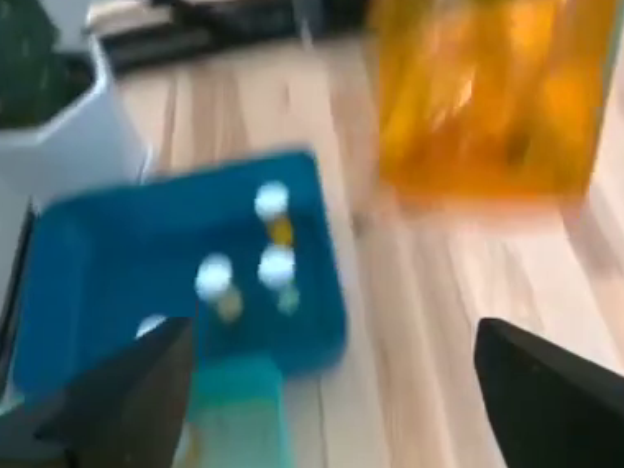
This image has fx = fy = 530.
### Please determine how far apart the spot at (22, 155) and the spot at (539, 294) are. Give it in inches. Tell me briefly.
Close to 17.1 in.

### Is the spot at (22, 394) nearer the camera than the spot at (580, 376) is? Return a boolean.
False

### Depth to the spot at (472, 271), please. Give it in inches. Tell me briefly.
Close to 17.7 in.

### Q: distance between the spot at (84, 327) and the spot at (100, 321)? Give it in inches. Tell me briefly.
It comes to 0.6 in.

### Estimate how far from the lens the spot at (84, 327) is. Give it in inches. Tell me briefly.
18.7 in, roughly.

